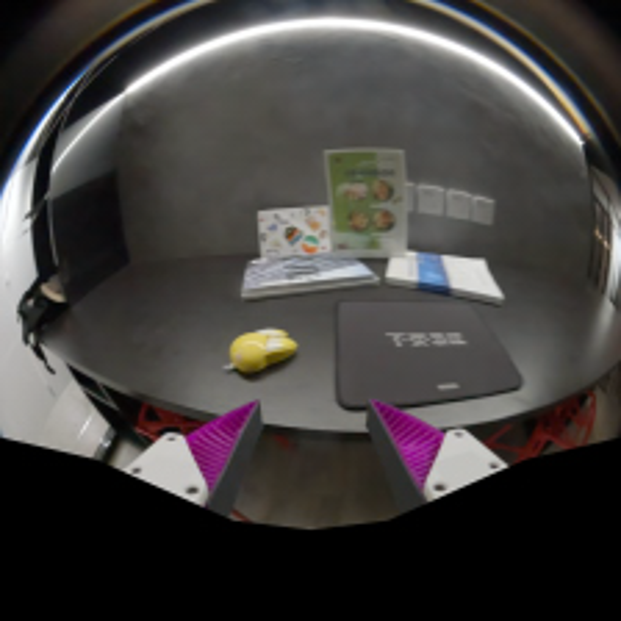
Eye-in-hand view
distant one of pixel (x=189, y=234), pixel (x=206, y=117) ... pixel (x=189, y=234)
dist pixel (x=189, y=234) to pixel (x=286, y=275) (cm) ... 47.6
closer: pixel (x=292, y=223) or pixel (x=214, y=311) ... pixel (x=214, y=311)
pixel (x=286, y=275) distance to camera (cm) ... 57.6
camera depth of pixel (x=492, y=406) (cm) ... 23.0
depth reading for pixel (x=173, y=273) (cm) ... 68.5
